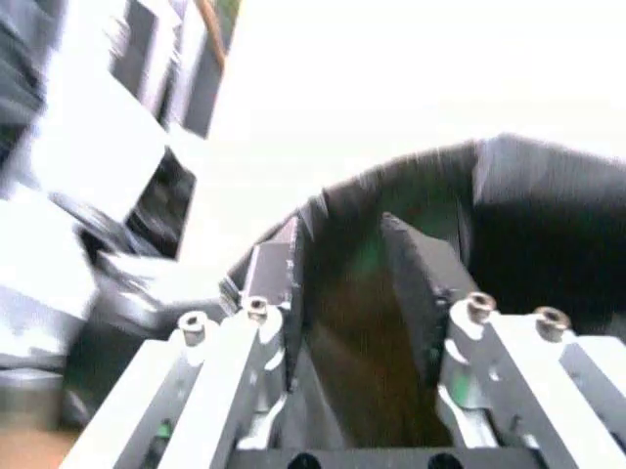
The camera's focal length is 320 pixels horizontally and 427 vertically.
**Where along the depth axis is point column 158, row 234, counting from the camera?
A. 0.178 meters B. 0.090 meters C. 0.351 meters D. 0.693 meters**
D.

**What's the length of the vector from point column 503, row 124 to point column 158, row 234?
A. 1.413 meters B. 0.652 meters C. 3.060 meters**
B.

**Estimate the distance between the camera and point column 503, row 124.
A. 0.862 meters B. 1.884 meters C. 0.395 meters D. 0.181 meters**
C.

